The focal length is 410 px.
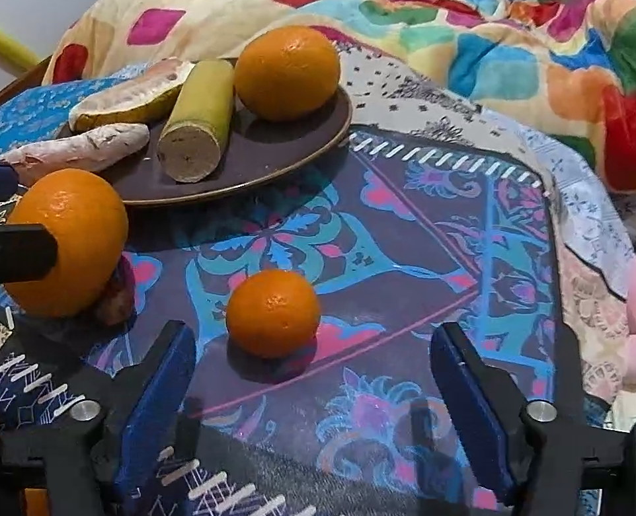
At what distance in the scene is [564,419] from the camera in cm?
6.8

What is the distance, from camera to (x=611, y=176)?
390 millimetres

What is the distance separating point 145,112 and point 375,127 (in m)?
0.152

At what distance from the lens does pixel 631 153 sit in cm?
36.8

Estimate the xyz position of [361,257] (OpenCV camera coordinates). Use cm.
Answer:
(1.9, 0.0, 18.0)

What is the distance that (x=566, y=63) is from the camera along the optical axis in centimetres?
44.4

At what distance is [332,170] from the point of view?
221 mm

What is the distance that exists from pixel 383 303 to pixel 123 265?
11.4cm

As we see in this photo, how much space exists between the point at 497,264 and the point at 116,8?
75.6 cm

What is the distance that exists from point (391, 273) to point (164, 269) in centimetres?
9.9

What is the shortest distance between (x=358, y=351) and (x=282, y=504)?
0.063 metres

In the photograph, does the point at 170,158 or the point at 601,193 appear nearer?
the point at 170,158

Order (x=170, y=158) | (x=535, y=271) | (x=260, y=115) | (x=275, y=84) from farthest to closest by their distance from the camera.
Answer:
1. (x=260, y=115)
2. (x=275, y=84)
3. (x=170, y=158)
4. (x=535, y=271)

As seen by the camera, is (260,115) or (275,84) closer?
(275,84)

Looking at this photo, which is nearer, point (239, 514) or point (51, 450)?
point (51, 450)

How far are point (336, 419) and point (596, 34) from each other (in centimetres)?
70.0

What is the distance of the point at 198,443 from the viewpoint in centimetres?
12.3

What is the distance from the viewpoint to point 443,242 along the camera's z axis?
0.185 meters

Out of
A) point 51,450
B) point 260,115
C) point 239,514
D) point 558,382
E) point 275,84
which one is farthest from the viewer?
point 260,115

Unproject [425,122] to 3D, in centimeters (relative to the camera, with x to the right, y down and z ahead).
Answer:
(7.0, -8.6, 24.7)

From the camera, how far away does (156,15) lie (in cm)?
52.9

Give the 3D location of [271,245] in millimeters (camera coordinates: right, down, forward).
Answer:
(-21, -6, 184)

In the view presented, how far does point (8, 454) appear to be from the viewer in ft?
0.185
